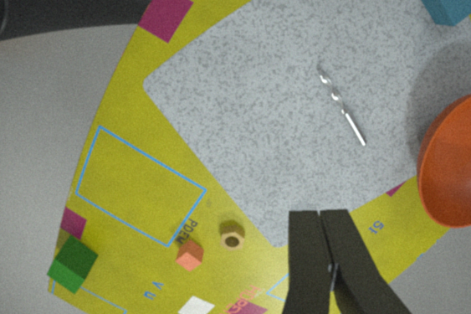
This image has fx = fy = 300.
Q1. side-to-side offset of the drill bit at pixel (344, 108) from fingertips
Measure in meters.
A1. 0.078 meters right.

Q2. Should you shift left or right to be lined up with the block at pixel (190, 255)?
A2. Left.

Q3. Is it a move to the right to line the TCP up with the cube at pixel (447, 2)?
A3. Yes.

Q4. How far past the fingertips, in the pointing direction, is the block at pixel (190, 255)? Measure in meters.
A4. ~0.225 meters.

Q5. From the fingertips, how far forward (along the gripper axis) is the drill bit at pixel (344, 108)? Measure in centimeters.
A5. ~24.8 centimeters.

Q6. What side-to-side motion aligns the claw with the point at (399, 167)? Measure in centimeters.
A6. 16.9 centimeters right.

